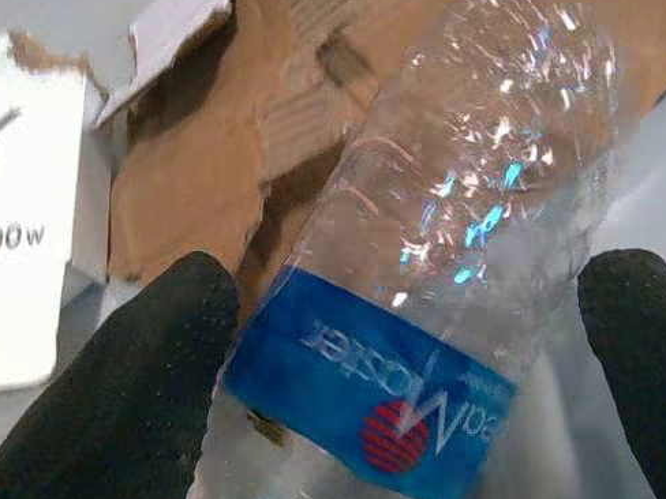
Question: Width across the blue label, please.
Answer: 23 millimetres

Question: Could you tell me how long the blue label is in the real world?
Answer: 46 millimetres

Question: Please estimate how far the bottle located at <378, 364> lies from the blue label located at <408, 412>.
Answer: 10 millimetres

